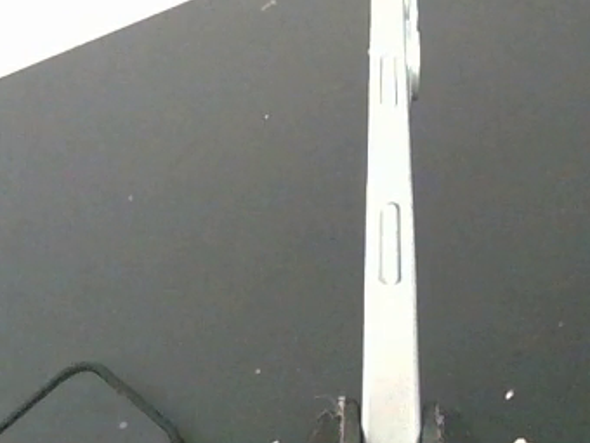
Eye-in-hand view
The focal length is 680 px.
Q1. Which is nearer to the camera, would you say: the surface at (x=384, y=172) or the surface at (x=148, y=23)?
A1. The surface at (x=384, y=172)

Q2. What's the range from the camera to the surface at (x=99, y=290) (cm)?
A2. Roughly 32.1 centimetres

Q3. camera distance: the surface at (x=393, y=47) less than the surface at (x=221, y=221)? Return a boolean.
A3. True

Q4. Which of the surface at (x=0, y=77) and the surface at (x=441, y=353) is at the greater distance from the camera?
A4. The surface at (x=0, y=77)

